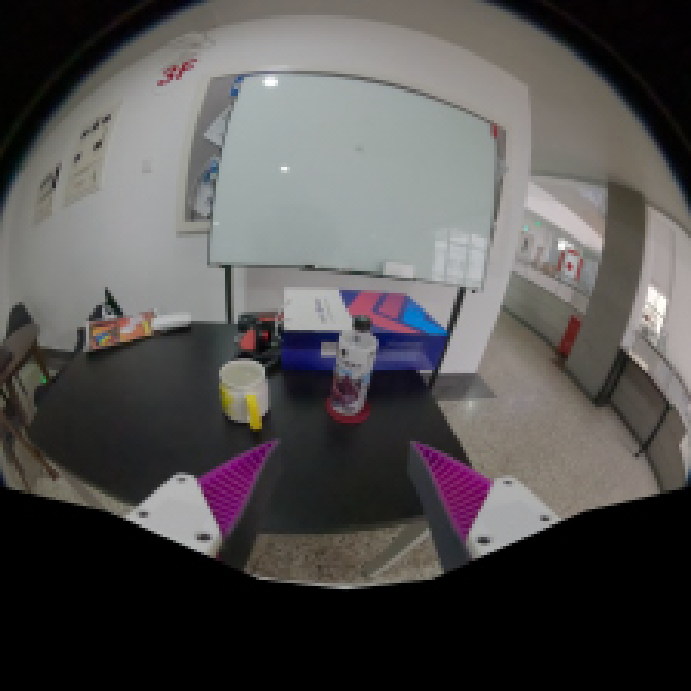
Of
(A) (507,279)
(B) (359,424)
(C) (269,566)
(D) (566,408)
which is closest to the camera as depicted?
(B) (359,424)

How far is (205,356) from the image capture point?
60.3cm

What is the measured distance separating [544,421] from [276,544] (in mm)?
2151

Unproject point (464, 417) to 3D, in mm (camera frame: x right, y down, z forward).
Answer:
(829, 514, 1717)

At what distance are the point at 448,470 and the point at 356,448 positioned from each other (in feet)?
1.132

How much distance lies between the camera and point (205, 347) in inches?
25.13

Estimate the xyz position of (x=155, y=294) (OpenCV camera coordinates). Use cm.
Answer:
(-119.3, -31.4, 136.0)

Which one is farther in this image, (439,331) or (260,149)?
(260,149)

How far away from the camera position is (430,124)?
81.9 centimetres

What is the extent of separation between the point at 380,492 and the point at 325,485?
0.085 metres

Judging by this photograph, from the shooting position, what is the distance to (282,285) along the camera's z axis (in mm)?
1447

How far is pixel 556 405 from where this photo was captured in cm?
193.1

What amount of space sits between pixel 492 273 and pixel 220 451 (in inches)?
72.50

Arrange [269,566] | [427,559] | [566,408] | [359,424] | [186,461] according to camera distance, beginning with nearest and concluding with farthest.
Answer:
[186,461], [359,424], [269,566], [427,559], [566,408]

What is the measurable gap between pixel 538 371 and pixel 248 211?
10.185 ft

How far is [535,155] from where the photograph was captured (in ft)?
8.358

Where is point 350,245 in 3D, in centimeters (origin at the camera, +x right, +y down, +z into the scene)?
(1.6, -38.7, 100.2)

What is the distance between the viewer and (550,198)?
2914 mm

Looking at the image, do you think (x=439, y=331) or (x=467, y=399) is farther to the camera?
(x=467, y=399)

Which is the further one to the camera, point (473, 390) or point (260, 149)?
point (473, 390)

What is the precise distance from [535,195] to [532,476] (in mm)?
4359

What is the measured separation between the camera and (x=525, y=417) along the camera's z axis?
5.803ft

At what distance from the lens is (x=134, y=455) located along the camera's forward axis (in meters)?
0.316
